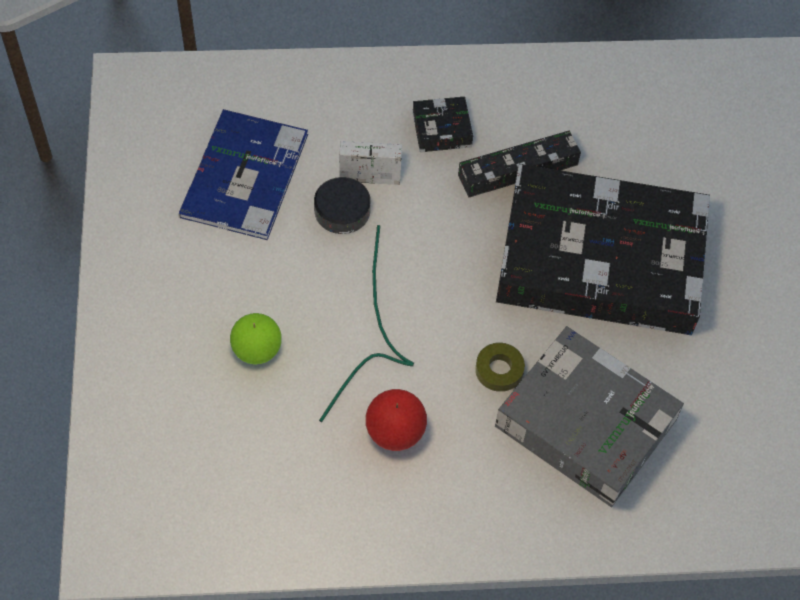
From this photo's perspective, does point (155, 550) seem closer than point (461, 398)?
Yes

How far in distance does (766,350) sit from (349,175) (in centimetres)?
66.9

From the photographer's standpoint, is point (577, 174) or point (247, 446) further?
point (577, 174)

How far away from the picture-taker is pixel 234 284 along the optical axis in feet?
6.930

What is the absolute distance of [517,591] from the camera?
271.7 centimetres

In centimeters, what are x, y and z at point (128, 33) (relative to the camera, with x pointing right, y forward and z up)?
(-63.3, 336.3, 62.1)

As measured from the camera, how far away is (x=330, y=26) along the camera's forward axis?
11.133ft

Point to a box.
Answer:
[509,159]

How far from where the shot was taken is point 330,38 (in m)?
3.375

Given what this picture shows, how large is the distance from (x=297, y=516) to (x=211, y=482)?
0.417 ft

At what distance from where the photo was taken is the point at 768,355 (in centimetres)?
208.1

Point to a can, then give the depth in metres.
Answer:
[342,205], 2.146 metres

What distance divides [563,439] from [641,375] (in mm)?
150

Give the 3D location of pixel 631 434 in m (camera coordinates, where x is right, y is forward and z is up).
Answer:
(0.312, 1.948, -0.182)

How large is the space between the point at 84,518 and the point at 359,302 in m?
0.496

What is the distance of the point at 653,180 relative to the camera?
222.9 cm

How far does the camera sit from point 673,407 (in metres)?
1.970

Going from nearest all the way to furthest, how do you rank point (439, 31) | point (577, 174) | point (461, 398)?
point (461, 398)
point (577, 174)
point (439, 31)

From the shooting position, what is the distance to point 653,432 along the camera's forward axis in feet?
6.398
